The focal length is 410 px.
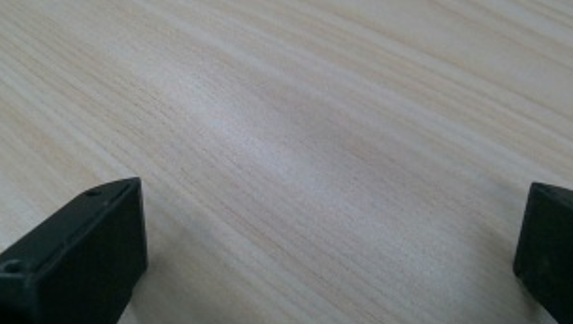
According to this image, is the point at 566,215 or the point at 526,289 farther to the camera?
the point at 526,289

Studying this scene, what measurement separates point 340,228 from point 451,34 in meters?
0.078

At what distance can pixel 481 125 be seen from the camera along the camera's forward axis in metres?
0.118

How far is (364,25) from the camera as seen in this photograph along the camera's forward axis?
0.137 metres

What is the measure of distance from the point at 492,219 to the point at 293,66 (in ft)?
0.235

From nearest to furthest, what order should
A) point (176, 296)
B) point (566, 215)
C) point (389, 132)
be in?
point (566, 215) → point (176, 296) → point (389, 132)

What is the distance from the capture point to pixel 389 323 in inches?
3.63

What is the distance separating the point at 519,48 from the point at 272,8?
0.270 ft

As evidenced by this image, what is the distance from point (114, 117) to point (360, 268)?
0.265ft

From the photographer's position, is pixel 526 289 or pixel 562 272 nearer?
pixel 562 272

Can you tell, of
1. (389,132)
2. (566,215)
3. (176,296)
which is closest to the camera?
(566,215)

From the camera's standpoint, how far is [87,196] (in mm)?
72

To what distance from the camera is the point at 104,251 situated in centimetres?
6.7

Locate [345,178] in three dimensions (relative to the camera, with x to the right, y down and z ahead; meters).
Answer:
(0.016, 0.004, 0.110)

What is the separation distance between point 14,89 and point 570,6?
7.27 inches

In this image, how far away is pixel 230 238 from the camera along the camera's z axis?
0.102 m

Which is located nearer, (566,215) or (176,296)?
(566,215)

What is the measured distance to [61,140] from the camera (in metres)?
0.116

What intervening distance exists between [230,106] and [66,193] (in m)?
0.050

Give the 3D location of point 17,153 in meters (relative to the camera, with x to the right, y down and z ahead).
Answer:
(-0.074, -0.002, 0.114)

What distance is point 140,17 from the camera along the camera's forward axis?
139 mm

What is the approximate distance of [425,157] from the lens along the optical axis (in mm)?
113

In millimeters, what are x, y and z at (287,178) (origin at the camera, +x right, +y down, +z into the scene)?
(0, 4, 110)
